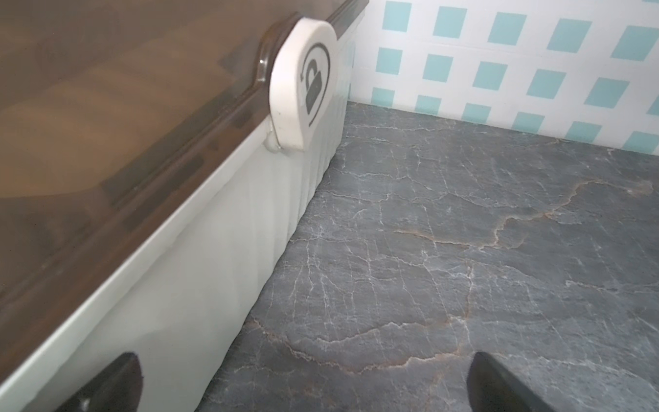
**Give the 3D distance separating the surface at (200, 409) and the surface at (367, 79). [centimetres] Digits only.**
39.7

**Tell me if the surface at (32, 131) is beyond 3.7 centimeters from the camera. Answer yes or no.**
yes

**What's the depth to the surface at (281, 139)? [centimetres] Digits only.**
14.6

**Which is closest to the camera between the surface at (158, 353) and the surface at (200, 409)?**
surface at (158, 353)

